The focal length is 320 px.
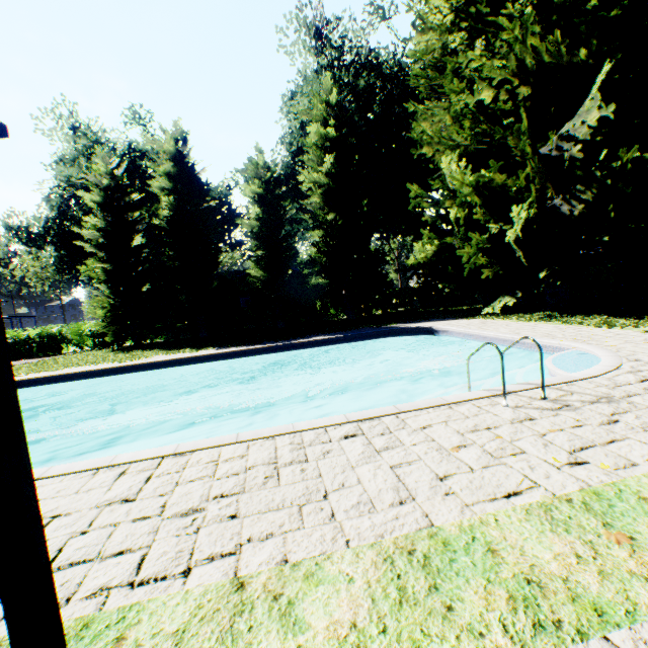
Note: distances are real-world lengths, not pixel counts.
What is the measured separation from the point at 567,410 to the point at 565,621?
340 centimetres

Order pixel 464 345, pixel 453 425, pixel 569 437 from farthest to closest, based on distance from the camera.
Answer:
pixel 464 345 > pixel 453 425 > pixel 569 437

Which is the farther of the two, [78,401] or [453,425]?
[78,401]

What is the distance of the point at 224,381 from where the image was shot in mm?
14336

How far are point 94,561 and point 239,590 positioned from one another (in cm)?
137

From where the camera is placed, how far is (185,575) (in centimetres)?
242

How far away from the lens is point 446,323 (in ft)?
51.2

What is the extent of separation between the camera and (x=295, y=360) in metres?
14.9

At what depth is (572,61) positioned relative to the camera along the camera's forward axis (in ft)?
39.7

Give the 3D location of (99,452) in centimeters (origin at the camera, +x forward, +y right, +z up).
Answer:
(1168, -808, -462)

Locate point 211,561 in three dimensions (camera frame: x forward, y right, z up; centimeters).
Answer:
(253, -88, -185)

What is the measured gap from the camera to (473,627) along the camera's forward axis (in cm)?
184

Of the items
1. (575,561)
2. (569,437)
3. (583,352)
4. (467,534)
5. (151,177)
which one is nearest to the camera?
(575,561)

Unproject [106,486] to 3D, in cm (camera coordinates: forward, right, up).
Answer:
(385, -258, -193)

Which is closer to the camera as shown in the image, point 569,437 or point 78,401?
point 569,437

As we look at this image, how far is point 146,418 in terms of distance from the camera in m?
13.8

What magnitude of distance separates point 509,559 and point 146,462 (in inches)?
168

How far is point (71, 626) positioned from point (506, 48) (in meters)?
22.6

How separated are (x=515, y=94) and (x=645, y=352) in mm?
14104

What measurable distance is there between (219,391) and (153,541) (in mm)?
11974

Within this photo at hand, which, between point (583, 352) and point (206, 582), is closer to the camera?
point (206, 582)

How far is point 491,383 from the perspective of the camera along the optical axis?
8.54 meters

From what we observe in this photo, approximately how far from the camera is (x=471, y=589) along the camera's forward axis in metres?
2.07
